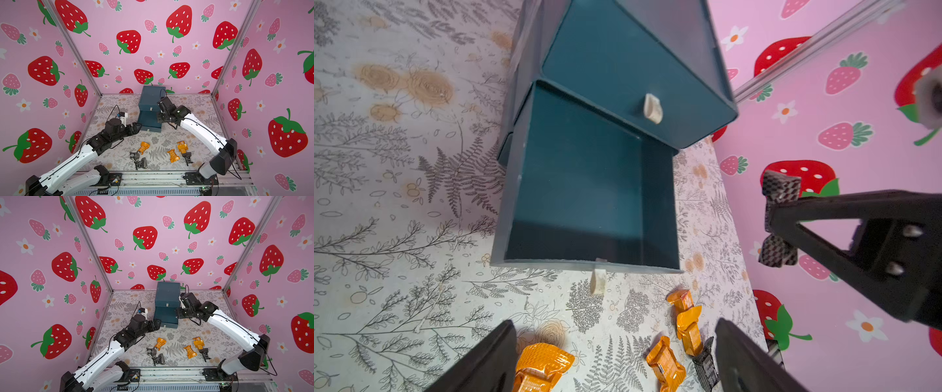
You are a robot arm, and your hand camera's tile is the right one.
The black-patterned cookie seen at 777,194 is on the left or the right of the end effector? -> right
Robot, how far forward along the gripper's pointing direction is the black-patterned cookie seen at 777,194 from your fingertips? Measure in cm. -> 8.1 cm in the pointing direction.
